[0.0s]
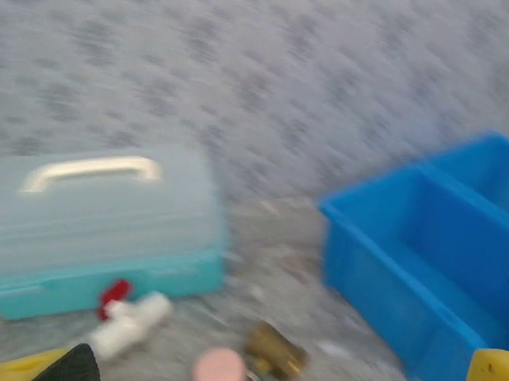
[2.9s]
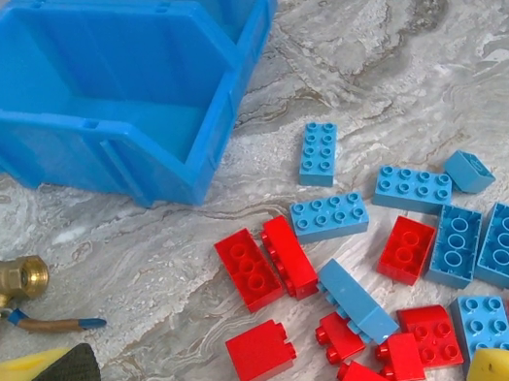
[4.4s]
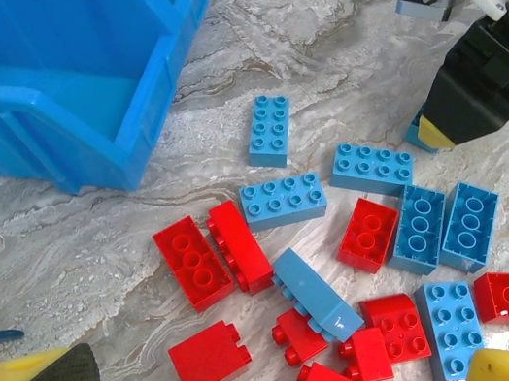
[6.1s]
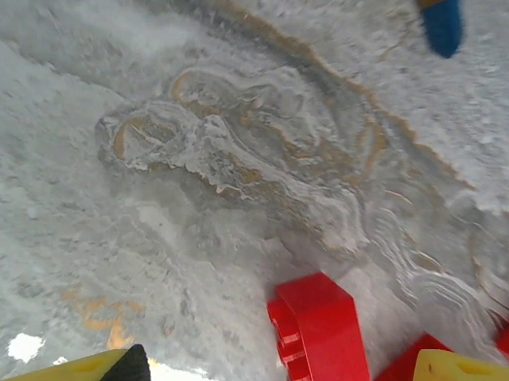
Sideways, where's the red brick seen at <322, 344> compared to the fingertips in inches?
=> Around 0.6 inches to the right.
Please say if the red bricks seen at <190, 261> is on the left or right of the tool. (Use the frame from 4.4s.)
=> That's left.
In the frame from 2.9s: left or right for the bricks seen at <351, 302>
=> Right.
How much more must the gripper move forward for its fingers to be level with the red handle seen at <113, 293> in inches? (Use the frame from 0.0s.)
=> Close to 10.0 inches.
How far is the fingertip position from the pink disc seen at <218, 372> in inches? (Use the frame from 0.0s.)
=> 11.5 inches away.
